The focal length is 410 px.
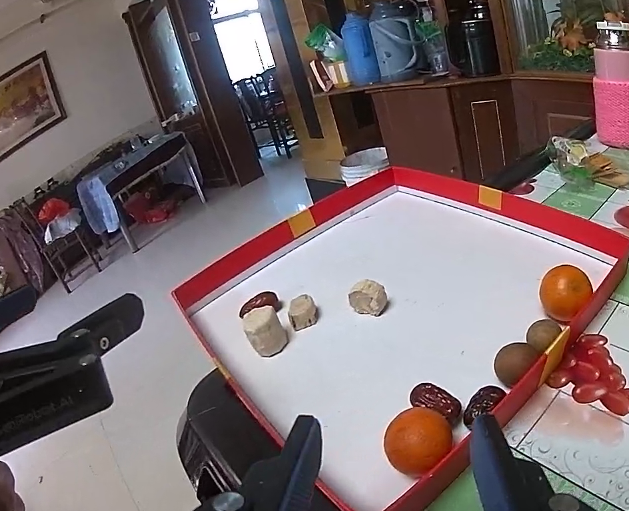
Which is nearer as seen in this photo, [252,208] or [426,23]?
[426,23]

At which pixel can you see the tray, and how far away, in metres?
(330, 205), 0.397 metres

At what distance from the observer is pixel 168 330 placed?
1935 mm

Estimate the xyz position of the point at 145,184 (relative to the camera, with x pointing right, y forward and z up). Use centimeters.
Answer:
(-176.3, 397.7, 77.2)

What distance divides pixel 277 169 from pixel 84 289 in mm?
2022

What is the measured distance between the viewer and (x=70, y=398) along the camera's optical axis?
12.2 centimetres

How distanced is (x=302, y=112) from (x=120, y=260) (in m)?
2.036

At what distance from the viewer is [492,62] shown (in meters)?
1.324

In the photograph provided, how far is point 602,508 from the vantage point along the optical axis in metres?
0.118

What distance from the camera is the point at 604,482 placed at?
0.421 ft

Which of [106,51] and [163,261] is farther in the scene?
[106,51]

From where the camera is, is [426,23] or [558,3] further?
[426,23]

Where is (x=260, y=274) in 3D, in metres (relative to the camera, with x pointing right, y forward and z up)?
(-0.048, 0.365, -0.016)

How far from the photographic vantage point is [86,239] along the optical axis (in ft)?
11.098

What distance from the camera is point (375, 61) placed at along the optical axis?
1.627 metres

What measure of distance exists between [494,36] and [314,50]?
931mm

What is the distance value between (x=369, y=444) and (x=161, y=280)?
99.87 inches

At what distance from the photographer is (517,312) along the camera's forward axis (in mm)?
236
